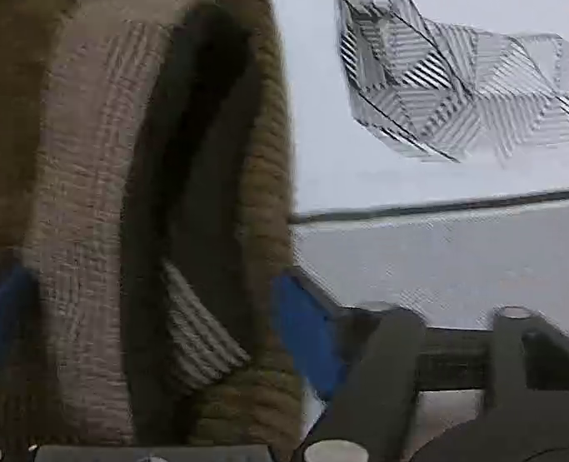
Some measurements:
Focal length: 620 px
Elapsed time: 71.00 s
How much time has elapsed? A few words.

71.00 seconds

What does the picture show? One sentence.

A blurry close-up shows a brown ribbed fabric item with a greyish ribbed band beside a white surface with a black line drawing, with dark gripper parts at the bottom edge.

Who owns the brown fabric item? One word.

Unknown

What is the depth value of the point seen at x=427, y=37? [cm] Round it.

27

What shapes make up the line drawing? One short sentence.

It is made up mostly of triangles filled with lines.

